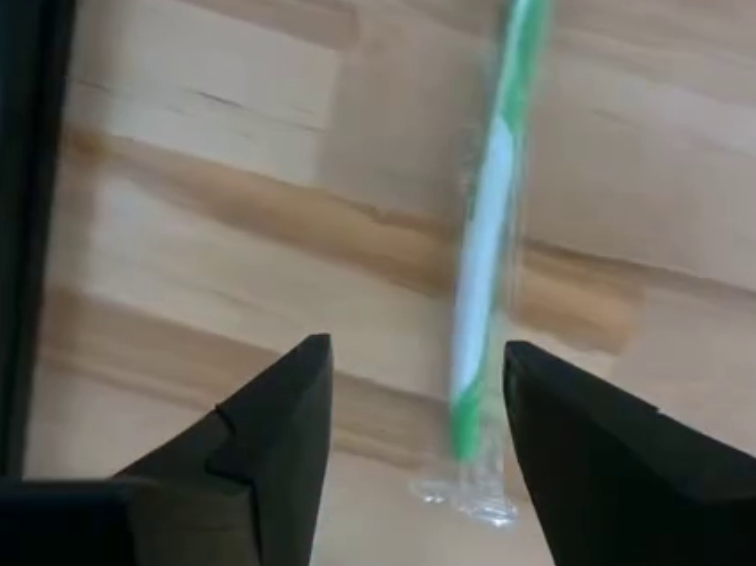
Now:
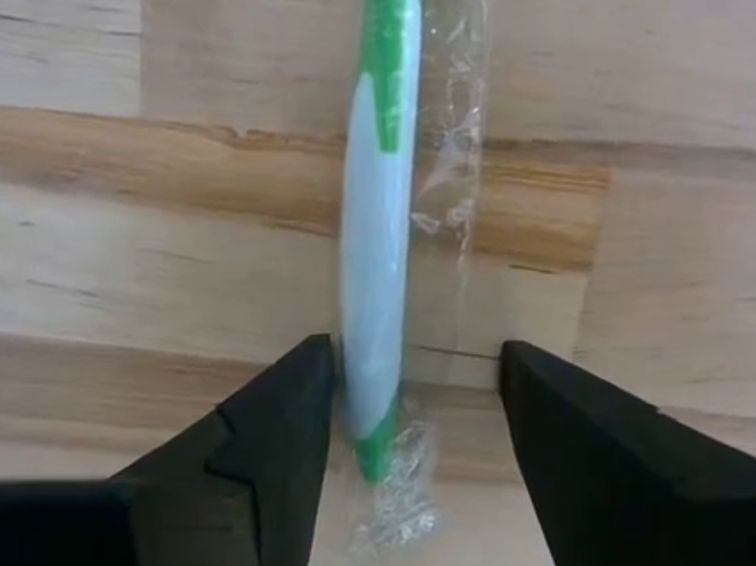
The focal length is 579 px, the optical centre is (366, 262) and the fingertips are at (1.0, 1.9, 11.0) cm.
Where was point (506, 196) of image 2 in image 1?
[554, 287]
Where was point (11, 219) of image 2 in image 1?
[202, 241]
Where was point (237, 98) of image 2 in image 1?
[383, 187]
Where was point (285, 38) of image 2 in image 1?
[425, 151]
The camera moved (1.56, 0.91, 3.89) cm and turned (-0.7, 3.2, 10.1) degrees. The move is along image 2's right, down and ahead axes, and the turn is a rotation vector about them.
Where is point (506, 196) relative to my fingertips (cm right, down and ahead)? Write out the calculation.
Match in image 1: (554, 287)
Lens distortion: small
Without the rotation = (554, 287) rotated by (0.7, -3.2, -10.1) degrees = (520, 250)
Parallax in y = 250 − 196 = 54 px
Pixels from centre = 250 − 262 = -12 px
Depth = (focal length × move down − pixels from centre × move ahead) / parallax = (579 × 0.91 − (-12) × 3.89) / 54 = (526.89 − (-46.68)) / 54 = 573.57 / 54 = 10.6 cm
Right of the camera = (x − centre x) × depth / focal length = (506 − 366) × 10.6 / 579 = 2.6 cm
Down from the camera = (y − centre y) × depth / focal length = (196 − 262) × 10.6 / 579 = -1.2 cm
From the fingertips = (right, down, depth) − fingertips = (2.6, -1.2, 10.6) − (1.0, 1.9, 11.0) = (1.6, -3.1, -0.4) cm
Between the fingers? no
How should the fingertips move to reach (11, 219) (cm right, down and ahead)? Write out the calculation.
Match in image 1: (202, 241)
Lens distortion: small
Without the rotation = (202, 241) rotated by (0.7, -3.2, -10.1) degrees = (165, 266)
Parallax in x = 165 − 11 = 154 px
Pixels from centre = 165 − 366 = -201 px
Depth = (focal length × move right − pixels from centre × move ahead) / parallax = (579 × 1.56 − (-201) × 3.89) / 154 = (903.24 − (-781.89)) / 154 = 1685.13 / 154 = 10.9 cm
Right of the camera = (x − centre x) × depth / focal length = (11 − 366) × 10.9 / 579 = -6.7 cm
Down from the camera = (y − centre y) × depth / focal length = (219 − 262) × 10.9 / 579 = -0.8 cm
From the fingertips = (right, down, depth) − fingertips = (-6.7, -0.8, 10.9) − (1.0, 1.9, 11.0) = (-7.7, -2.7, -0.1) cm
Between the fingers? no
